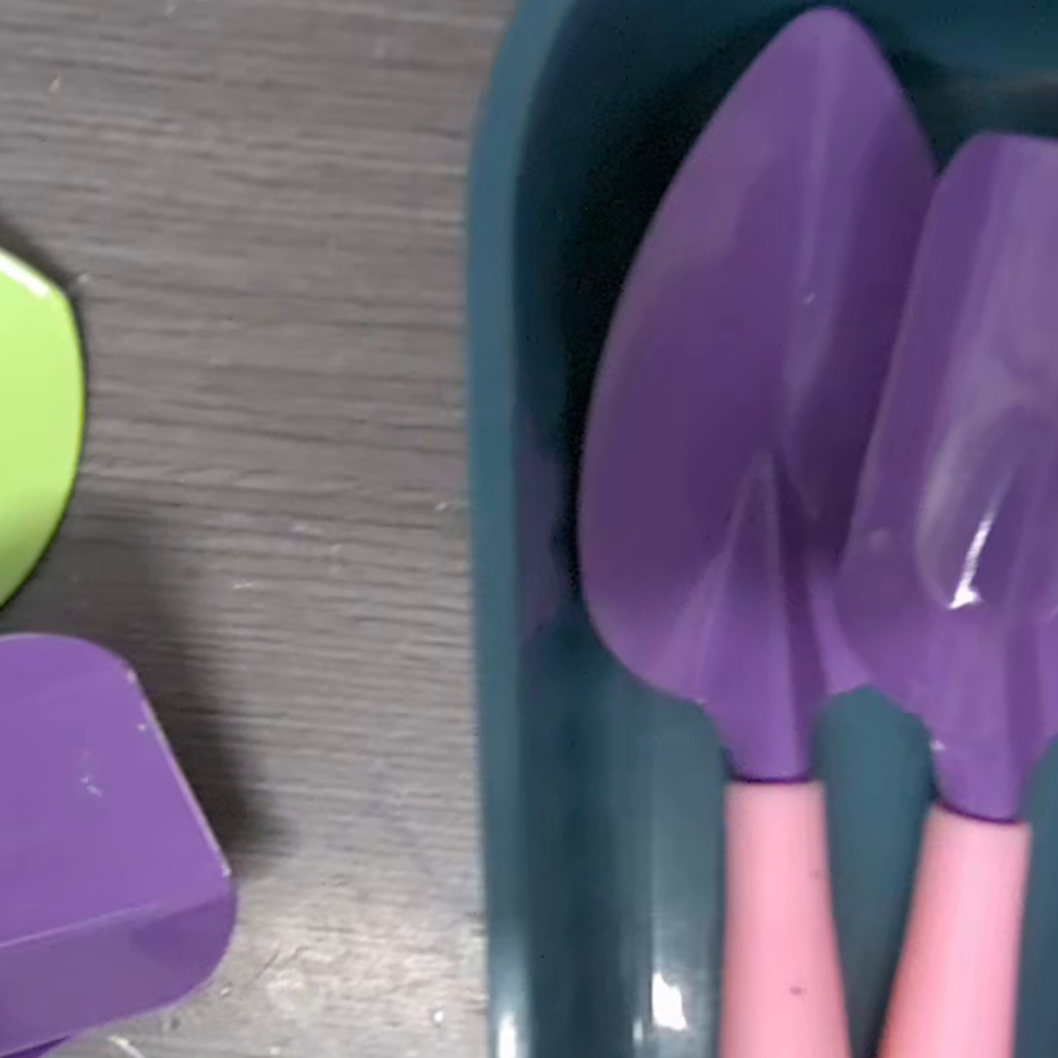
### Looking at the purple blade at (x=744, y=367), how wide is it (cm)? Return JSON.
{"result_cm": 4.1}

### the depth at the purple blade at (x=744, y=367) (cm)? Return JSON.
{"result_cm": 14.6}

